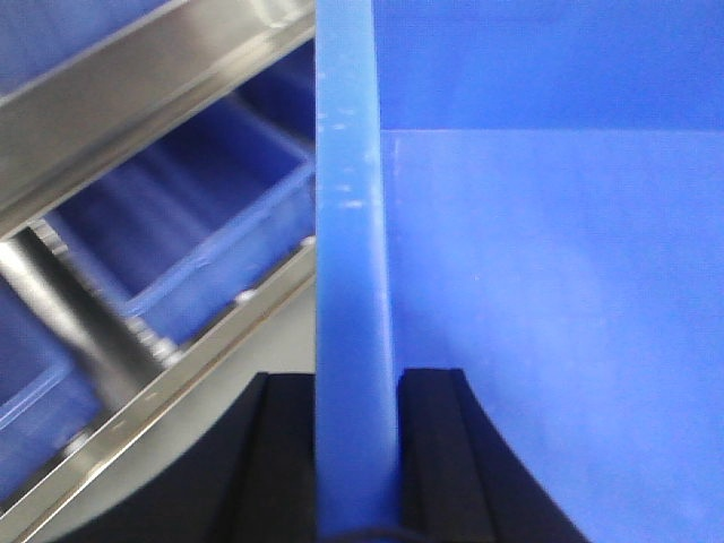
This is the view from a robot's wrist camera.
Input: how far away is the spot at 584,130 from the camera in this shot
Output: 32.7cm
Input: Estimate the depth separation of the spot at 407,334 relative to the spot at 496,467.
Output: 20.4cm
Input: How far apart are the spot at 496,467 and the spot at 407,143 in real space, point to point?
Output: 26.0cm
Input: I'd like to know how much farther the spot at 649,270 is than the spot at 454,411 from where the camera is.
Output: 20.4cm
